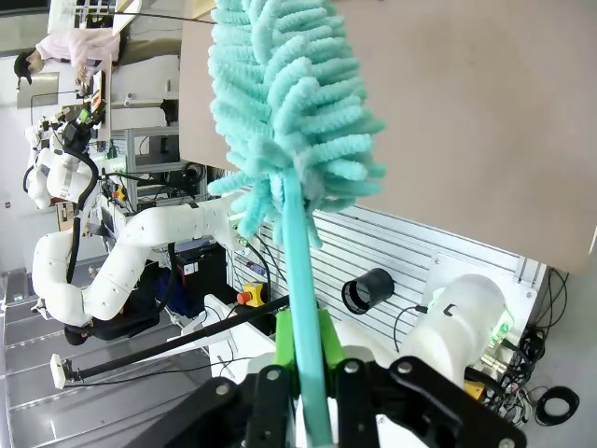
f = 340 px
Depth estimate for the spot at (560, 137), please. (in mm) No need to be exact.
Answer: Approx. 343 mm.
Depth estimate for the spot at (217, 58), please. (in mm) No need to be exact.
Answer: Approx. 167 mm.
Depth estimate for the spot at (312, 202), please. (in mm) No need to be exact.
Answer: Approx. 167 mm.
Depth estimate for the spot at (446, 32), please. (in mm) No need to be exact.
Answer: Approx. 422 mm.
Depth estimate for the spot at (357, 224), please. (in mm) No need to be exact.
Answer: Approx. 815 mm.
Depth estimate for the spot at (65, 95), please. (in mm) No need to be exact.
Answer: Approx. 4776 mm.
